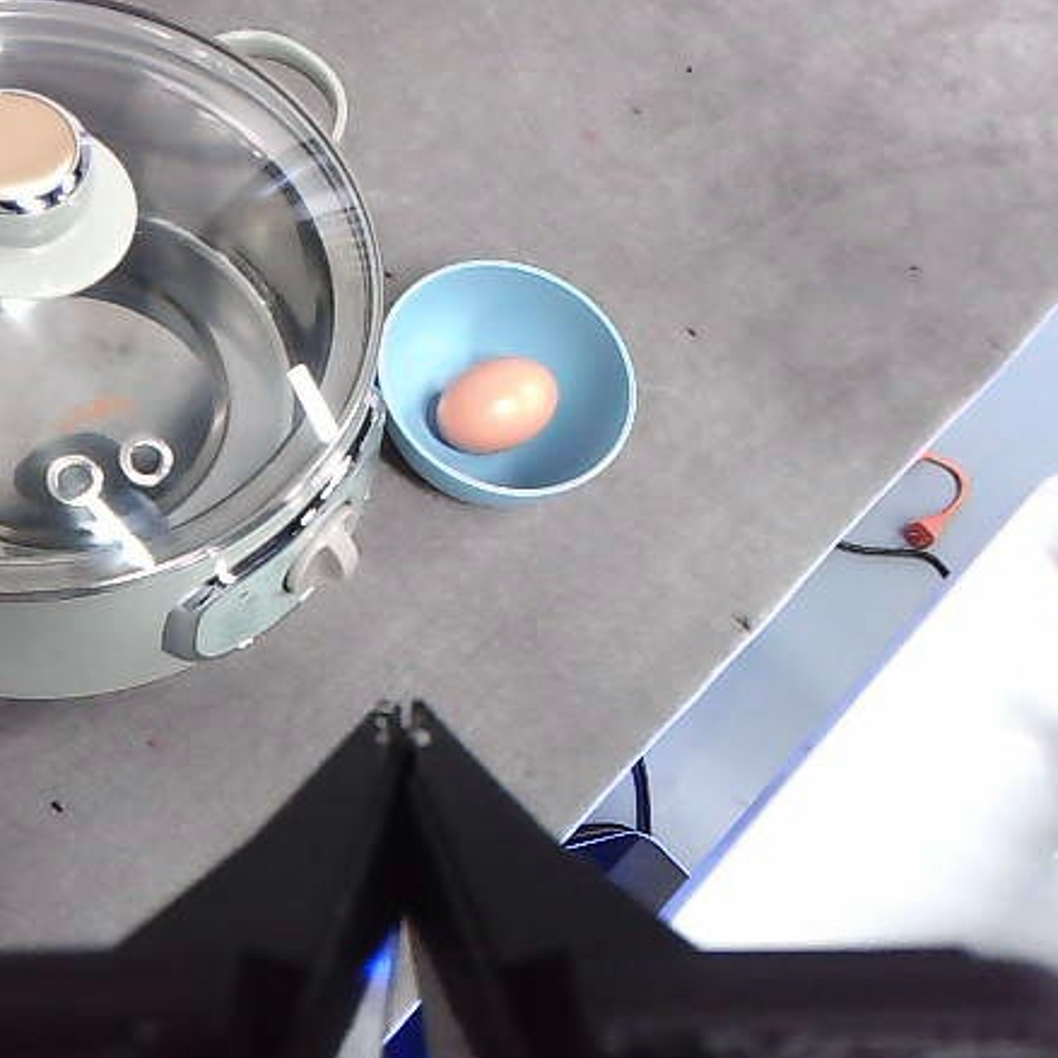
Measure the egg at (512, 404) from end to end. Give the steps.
Physical size ≈ 5.4 cm
Endpoints: (437, 404), (555, 404)
Size in the image = 555 − 437 = 118 px
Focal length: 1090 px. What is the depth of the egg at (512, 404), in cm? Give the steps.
Depth = focal length × physical size ÷ size in the image = 1090 × 5.4 ÷ 118 = 49.9 cm
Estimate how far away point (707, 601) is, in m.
0.516
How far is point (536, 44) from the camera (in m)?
0.638
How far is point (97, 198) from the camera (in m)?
0.336
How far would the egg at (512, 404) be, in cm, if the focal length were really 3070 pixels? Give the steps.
Depth = focal length × physical size ÷ size in the image = 3070 × 5.4 ÷ 118 = 140.5 cm
